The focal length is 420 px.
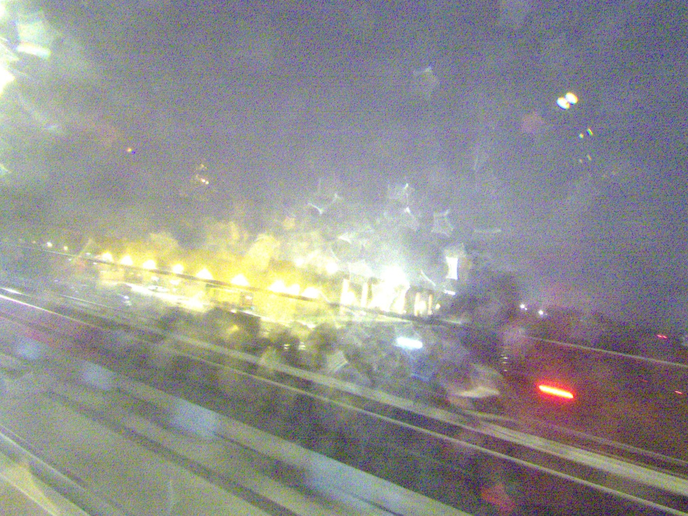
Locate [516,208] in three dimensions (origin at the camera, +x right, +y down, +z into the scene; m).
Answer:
(1.47, -0.40, 3.65)

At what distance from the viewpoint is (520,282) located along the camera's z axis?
12.1ft

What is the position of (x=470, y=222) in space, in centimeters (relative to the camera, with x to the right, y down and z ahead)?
(112, -29, 378)

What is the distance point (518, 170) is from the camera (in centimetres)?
372

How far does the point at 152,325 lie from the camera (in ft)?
25.4

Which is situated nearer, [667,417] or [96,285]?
[96,285]

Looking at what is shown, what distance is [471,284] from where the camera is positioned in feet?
12.4

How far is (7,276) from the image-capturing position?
32.6ft

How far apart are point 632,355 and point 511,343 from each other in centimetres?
152

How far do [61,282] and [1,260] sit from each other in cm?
251

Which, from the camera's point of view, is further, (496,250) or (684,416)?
(684,416)

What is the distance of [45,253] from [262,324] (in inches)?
241

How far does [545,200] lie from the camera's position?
3.68 m

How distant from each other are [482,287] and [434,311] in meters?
0.47

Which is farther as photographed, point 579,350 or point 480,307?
point 579,350

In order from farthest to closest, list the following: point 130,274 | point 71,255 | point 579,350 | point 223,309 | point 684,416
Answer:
point 684,416, point 71,255, point 130,274, point 223,309, point 579,350

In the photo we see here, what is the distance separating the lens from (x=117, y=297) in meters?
8.13

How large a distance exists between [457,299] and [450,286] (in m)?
0.13

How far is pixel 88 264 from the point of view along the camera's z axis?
8.75 m

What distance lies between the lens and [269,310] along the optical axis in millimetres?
6394

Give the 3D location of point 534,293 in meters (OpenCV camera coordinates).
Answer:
(1.62, 0.29, 3.63)

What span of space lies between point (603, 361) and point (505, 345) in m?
1.43

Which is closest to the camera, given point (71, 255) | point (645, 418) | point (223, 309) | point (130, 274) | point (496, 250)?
point (496, 250)
